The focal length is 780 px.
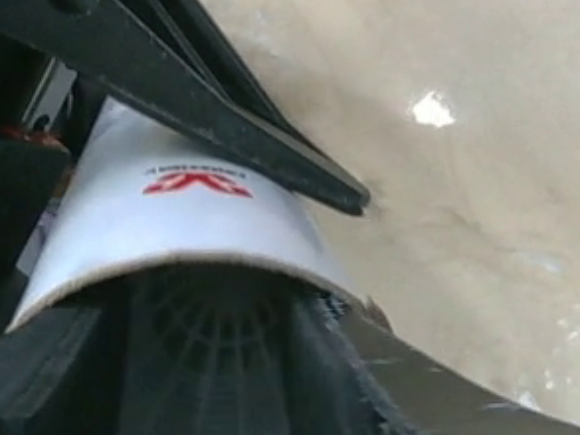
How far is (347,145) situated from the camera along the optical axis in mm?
441

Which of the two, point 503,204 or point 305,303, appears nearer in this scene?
point 305,303

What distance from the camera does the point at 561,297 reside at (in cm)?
37.3

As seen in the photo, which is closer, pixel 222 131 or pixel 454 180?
pixel 222 131

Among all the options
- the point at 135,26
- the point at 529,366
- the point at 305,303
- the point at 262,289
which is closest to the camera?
the point at 305,303

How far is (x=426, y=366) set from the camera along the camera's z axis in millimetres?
94

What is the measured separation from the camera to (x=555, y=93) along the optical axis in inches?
14.92

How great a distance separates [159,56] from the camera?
0.151 meters

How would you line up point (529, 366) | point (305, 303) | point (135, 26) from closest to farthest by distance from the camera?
1. point (305, 303)
2. point (135, 26)
3. point (529, 366)

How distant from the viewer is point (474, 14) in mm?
403

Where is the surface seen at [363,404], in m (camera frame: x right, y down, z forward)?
(0.007, 0.018, 0.079)

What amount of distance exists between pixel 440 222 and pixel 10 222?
256mm

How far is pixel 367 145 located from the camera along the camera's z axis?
17.10 inches

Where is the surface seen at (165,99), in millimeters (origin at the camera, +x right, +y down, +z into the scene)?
(-25, -24, 153)

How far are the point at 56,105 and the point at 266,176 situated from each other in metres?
0.070

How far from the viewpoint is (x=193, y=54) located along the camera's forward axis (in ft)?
0.570

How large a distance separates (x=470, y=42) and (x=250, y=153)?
272mm

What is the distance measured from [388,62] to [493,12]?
0.199ft

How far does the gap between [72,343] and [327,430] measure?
3.4cm

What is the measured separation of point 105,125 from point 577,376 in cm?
26.3

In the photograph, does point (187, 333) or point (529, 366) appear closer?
point (187, 333)

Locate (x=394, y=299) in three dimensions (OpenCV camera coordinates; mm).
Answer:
(54, 43, 420)

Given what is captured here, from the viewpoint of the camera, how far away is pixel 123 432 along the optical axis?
5.92 inches
